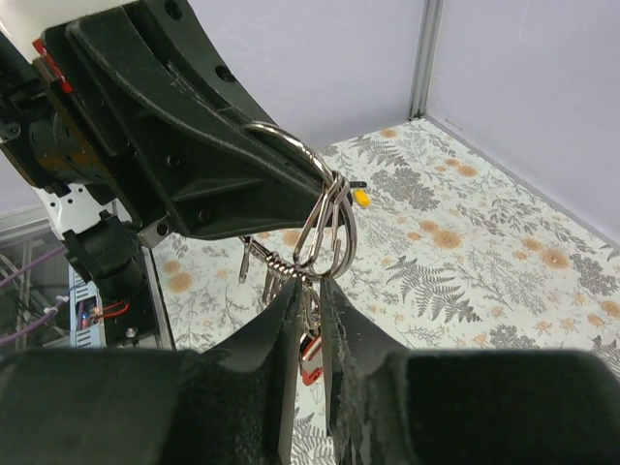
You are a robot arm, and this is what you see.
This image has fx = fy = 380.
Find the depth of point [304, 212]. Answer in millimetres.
157
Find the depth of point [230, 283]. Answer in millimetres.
601
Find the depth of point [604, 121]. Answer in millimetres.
610
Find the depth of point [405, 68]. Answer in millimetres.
923
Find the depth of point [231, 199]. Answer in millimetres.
175
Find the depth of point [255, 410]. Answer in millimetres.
54
